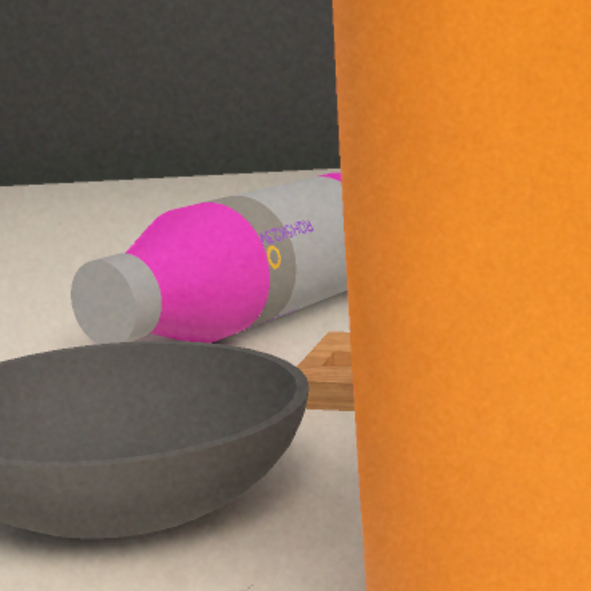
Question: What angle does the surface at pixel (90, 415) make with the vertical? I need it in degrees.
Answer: 45°

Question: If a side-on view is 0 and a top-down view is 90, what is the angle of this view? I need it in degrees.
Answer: 13°

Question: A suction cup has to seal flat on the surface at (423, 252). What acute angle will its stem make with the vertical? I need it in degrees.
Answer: 89°

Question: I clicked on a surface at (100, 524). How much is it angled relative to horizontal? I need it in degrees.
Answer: 45°

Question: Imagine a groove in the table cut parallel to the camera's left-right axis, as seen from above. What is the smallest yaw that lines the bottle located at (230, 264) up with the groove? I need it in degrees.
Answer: 56°

